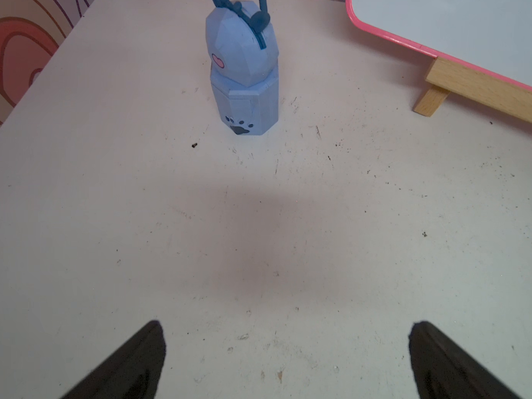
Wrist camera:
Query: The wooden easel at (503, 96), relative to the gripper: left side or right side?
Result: Right
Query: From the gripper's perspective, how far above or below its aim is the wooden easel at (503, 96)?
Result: 58 mm up
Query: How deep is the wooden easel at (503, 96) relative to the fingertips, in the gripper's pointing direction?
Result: 161 mm
